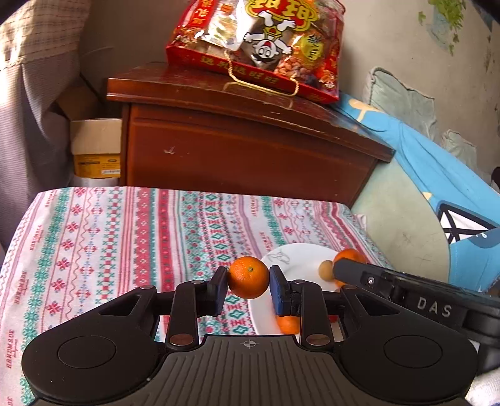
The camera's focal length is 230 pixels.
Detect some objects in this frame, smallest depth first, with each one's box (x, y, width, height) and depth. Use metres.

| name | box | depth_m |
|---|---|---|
| brown wooden cabinet | [108, 63, 286, 143] | 0.287 |
| small brown fruit | [318, 260, 16, 21] | 0.288 |
| white plate | [248, 243, 94, 98] | 0.303 |
| cardboard box | [70, 119, 52, 60] | 0.365 |
| red snack gift bag | [167, 0, 178, 103] | 0.390 |

